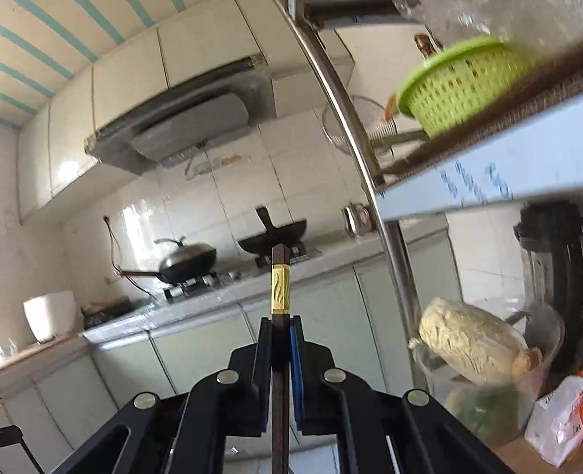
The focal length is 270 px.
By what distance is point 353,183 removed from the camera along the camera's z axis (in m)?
1.398

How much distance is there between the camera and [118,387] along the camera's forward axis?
0.850 metres

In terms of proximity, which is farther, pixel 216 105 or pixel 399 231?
pixel 216 105

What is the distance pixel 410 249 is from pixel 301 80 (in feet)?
2.847

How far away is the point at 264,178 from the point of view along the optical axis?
55.64 inches

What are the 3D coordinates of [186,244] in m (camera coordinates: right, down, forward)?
(-0.579, 0.036, 1.408)

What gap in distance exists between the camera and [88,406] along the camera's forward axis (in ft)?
2.258

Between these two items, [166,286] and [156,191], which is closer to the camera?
[166,286]

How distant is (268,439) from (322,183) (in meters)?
1.250

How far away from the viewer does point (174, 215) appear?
1.415 m

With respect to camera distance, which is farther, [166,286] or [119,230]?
[119,230]

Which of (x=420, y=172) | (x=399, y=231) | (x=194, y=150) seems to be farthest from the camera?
(x=194, y=150)

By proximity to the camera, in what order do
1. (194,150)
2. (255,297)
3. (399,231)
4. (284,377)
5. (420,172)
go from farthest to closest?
(194,150) > (255,297) > (399,231) > (420,172) > (284,377)

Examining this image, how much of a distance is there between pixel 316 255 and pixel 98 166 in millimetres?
1140

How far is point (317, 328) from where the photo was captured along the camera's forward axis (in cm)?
84.5

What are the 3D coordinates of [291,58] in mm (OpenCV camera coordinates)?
(6, -797, 1008)

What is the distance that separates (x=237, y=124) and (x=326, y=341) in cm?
114.1

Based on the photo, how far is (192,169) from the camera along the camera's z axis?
141.8 cm

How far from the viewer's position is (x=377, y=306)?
33.17 inches

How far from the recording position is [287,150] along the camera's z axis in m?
1.413

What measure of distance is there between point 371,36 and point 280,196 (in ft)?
2.997

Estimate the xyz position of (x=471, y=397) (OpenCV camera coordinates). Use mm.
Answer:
(260, 218, 265)

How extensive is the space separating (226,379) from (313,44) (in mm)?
505
